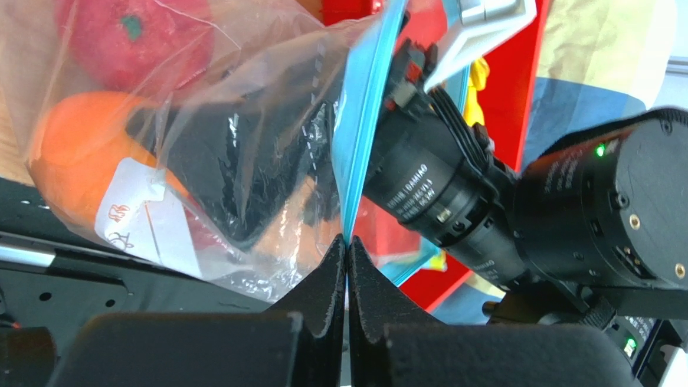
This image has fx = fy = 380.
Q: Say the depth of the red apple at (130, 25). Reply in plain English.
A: Estimated at 23.0 centimetres.
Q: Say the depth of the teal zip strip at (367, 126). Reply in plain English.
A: Estimated at 12.5 centimetres.
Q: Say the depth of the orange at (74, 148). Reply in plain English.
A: Estimated at 20.7 centimetres.
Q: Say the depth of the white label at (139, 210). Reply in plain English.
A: Estimated at 19.4 centimetres.
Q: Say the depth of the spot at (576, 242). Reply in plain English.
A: Estimated at 13.1 centimetres.
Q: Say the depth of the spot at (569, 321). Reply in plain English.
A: Estimated at 16.9 centimetres.
